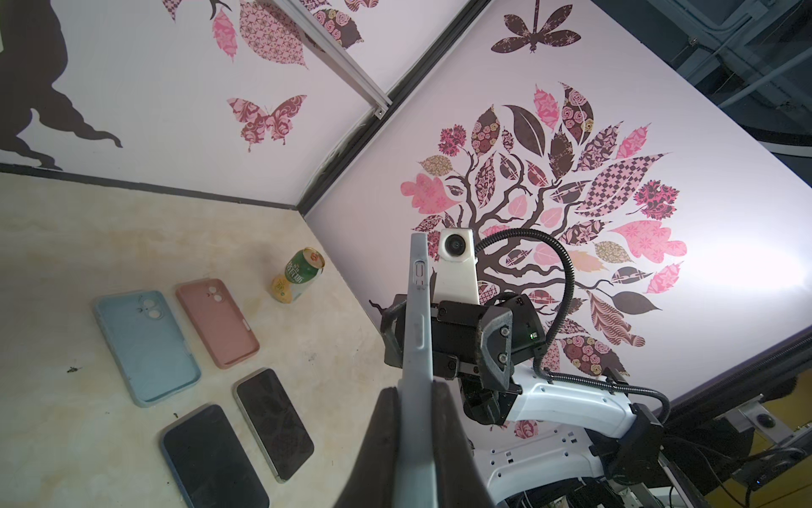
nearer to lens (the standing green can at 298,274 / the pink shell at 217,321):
the pink shell
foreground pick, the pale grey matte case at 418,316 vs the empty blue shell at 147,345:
the pale grey matte case
